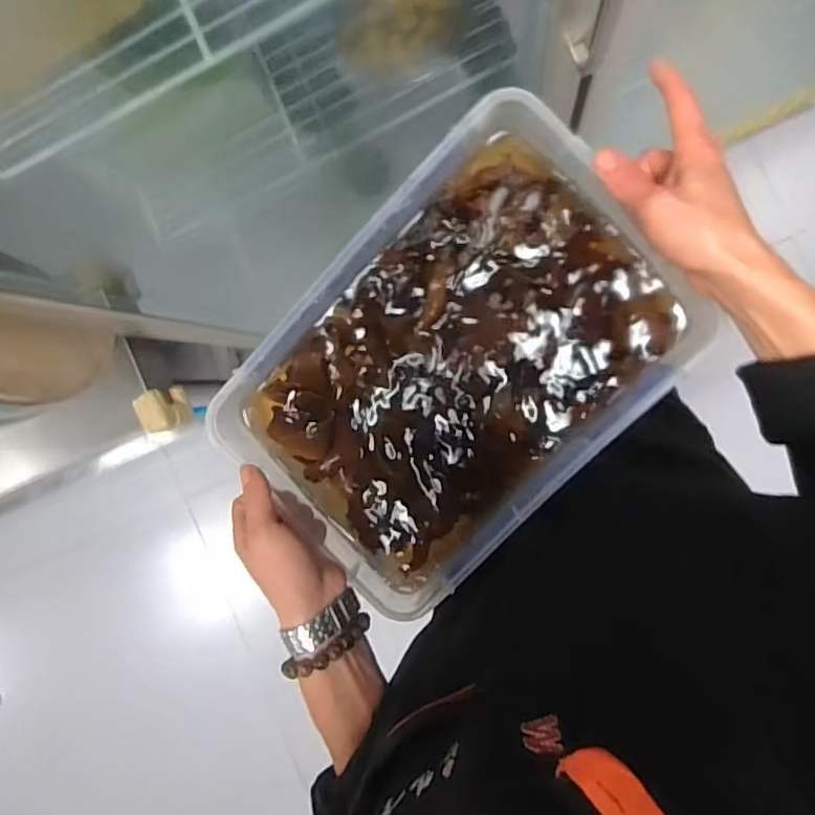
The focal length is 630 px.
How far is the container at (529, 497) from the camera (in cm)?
51.9
